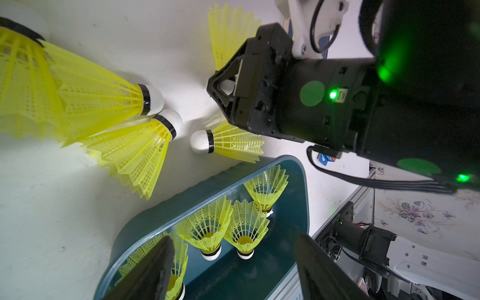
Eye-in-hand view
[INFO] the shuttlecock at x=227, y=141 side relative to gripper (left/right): left
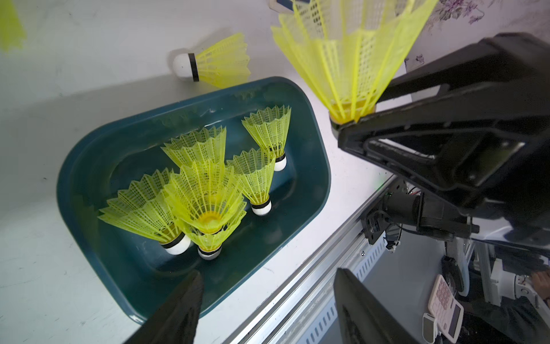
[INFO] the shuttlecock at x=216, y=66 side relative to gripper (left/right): left
